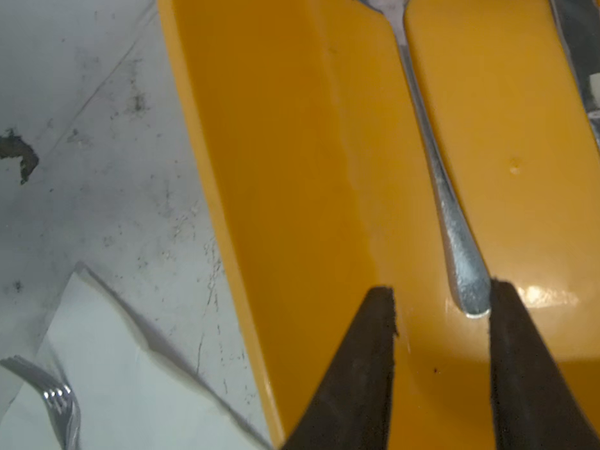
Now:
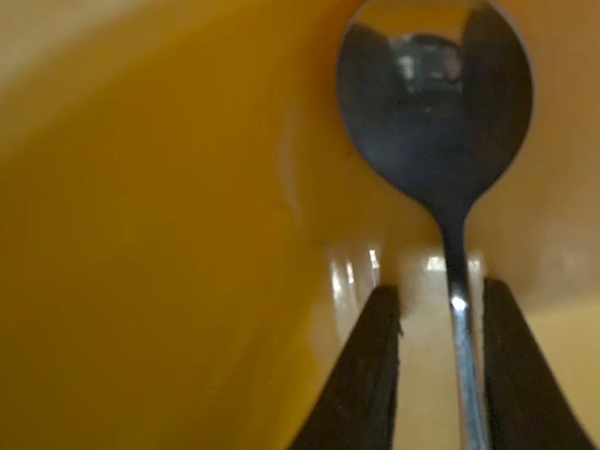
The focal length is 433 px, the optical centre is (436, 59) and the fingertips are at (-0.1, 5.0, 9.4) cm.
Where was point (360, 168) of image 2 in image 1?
out of view
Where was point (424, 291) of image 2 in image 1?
[392, 66]
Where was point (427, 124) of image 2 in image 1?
out of view
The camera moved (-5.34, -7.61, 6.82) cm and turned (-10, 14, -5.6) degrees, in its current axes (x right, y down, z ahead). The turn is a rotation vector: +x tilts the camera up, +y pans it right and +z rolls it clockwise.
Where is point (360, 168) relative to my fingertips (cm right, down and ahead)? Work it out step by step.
Match in image 1: out of view, so can't triangulate
Estimated depth ≈ 8.7 cm
Right of the camera ≈ -1.5 cm
Down from the camera ≈ 2.0 cm
From the fingertips = (right, down, depth) - fingertips = (-1.5, 2.0, 8.7) - (-0.1, 5.0, 9.4) = (-1.4, -3.0, -0.7) cm
Is that point where the fingertips would close? no
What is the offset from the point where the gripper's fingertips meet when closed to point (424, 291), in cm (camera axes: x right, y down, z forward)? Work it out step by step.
Match in image 1: (392, 66)
Lens distortion: small
Corrected for the turn = (392, 66) rotated by (10, -14, 5.6) degrees = (282, -22)
Shift in y = -22 - 291 = -313 px
Pixels from centre = -22 - 59 = -81 px
Depth = (focal length · move down - pixels from centre · move ahead) / shift = (433 · (-7.61) - (-81) · 6.82) / (-313) = (-3295.13 - (-552.42)) / (-313) = -2742.71 / (-313) = 8.8 cm
Right of the camera ≈ -0.2 cm
Down from the camera ≈ 4.4 cm
From the fingertips = (right, down, depth) - fingertips = (-0.2, 4.4, 8.8) - (-0.1, 5.0, 9.4) = (-0.1, -0.6, -0.6) cm
Is that point where the fingertips would close? yes
